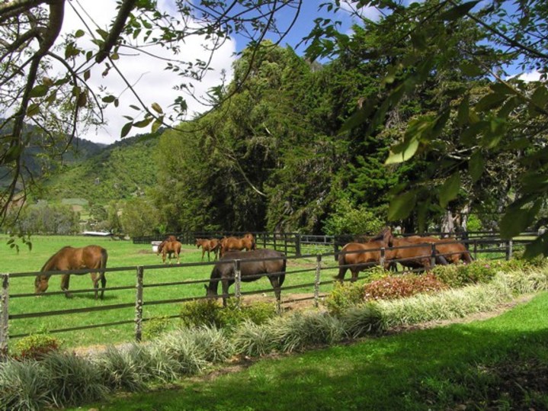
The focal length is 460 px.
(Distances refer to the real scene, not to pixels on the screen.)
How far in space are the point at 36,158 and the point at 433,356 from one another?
5578 mm

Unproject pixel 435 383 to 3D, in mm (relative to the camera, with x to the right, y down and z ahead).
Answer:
(1700, 1868, 4843)

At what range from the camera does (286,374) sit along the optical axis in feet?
19.9

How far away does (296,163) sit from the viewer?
30186 mm

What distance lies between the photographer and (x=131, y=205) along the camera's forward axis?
189 ft

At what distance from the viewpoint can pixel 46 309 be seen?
1192cm

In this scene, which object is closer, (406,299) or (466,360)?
(466,360)

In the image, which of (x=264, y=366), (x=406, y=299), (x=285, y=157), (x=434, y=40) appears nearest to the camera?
(x=434, y=40)

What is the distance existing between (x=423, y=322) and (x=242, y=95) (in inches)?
1065

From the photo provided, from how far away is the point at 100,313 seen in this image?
11050mm

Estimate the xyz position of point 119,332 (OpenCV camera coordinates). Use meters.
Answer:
(-2.99, 2.46, 8.89)

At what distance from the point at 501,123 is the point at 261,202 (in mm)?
37246

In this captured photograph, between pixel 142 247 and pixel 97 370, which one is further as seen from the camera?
pixel 142 247

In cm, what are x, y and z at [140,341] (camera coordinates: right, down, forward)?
(-221, 224, 762)

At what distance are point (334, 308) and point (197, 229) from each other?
3428 centimetres

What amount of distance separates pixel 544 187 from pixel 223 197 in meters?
40.2

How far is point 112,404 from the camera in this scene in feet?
17.5

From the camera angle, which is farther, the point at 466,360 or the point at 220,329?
the point at 220,329

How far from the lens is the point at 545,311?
28.6 feet

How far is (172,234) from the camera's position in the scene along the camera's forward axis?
135 feet

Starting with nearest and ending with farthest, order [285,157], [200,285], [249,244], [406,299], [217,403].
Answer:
[217,403] < [406,299] < [200,285] < [249,244] < [285,157]

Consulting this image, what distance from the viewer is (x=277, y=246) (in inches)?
1121

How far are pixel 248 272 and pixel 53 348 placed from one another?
527cm
